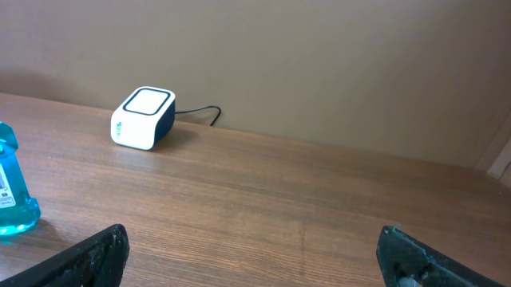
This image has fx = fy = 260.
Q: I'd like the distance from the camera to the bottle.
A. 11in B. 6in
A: A
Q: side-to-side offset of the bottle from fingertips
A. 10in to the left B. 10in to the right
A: A
